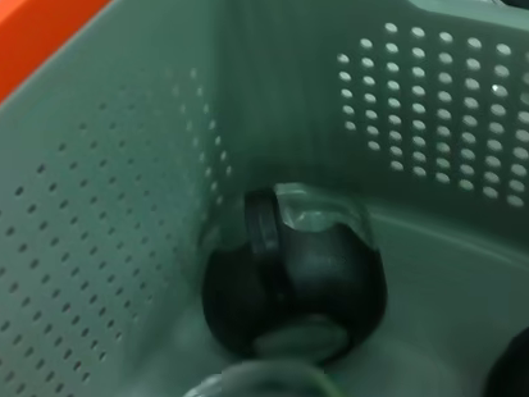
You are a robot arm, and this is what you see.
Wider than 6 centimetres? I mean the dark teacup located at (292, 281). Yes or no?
yes
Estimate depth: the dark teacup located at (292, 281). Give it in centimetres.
It's roughly 30.4 centimetres from the lens.
